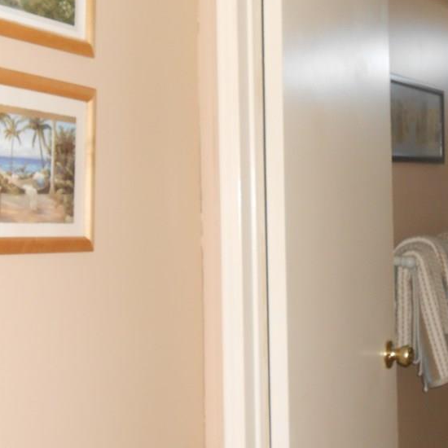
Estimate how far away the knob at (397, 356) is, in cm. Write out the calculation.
Edges: (382, 354), (415, 354)
Actual size ≈ 7.7 cm
Size in the image = 415 − 382 = 33 px
Focal length ≈ 920 px
Depth = focal length × actual size ÷ size in the image = 920 × 7.7 ÷ 33 = 214.7 cm
